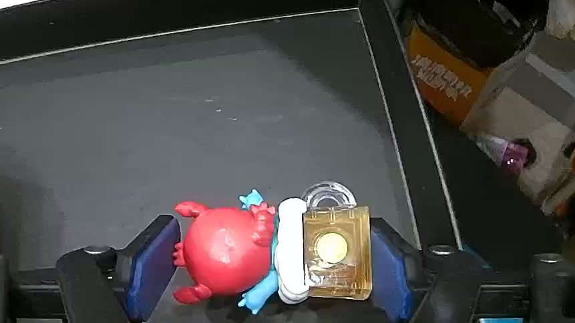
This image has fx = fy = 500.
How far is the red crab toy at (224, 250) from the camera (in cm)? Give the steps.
True span ~ 2.3 cm
Edges: (224, 208), (224, 294)
Apparent span = 294 - 208 = 86 px
Depth = focal length * true span / apparent span = 500 * 2.3 / 86 = 13.4 cm
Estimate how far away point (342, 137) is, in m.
0.203
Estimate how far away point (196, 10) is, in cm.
22.1
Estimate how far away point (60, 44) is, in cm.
22.4
